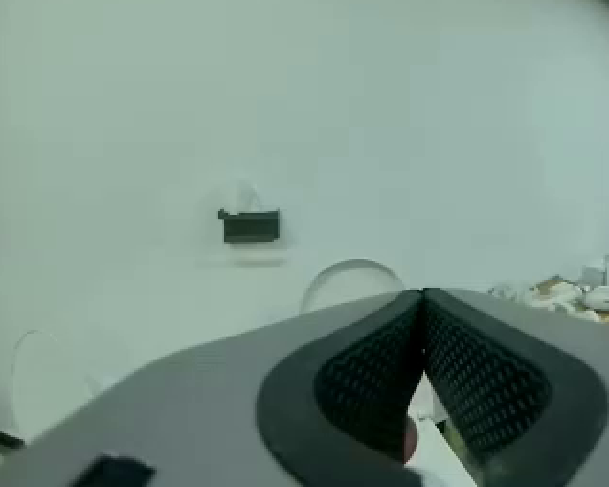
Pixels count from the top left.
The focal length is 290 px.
**Question:** Less than 46 in from the camera: is that where the raised lid seen at <355, 282> is? Format: JSON
**Answer:** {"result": true}

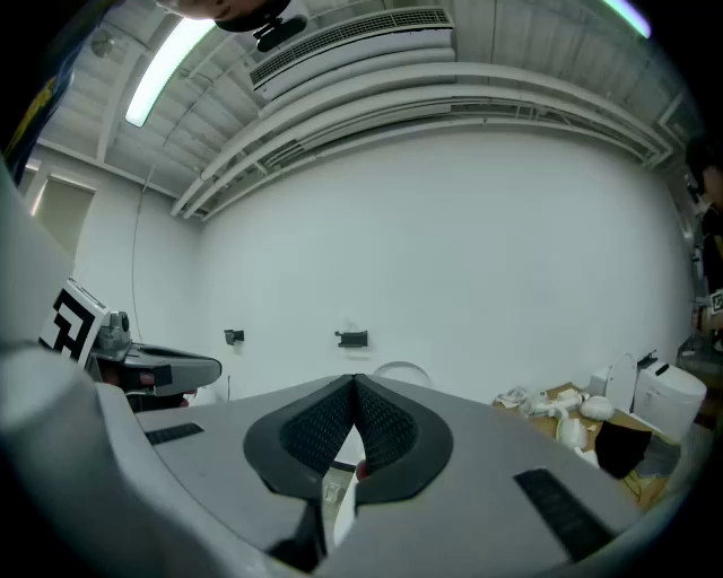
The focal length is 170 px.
**Question:** Less than 70 in from the camera: is that where the lid seen at <401, 371> is? Format: JSON
**Answer:** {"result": true}

